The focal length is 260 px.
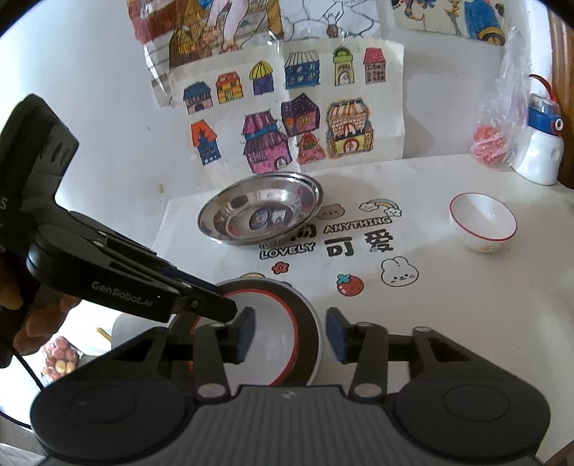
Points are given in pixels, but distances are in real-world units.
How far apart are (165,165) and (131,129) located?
100mm

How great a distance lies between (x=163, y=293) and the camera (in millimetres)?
131

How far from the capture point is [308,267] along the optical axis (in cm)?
29.8

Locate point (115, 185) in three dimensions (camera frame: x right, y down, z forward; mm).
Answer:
(-366, -132, 459)

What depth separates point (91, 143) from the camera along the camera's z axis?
38.8cm

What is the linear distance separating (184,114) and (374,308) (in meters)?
0.410

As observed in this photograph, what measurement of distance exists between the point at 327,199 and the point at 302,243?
3.93 inches

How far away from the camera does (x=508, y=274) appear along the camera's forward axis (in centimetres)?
22.3

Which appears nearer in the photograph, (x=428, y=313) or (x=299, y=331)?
(x=299, y=331)

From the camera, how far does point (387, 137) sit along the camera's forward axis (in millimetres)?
421

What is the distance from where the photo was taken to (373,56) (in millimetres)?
328

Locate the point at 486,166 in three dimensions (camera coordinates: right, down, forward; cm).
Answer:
(36.9, -15.5, 38.2)

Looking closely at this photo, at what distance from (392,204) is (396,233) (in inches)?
2.56

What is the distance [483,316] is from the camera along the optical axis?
0.657 ft

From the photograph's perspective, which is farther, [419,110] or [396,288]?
[419,110]

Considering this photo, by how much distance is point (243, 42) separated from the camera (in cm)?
31.1
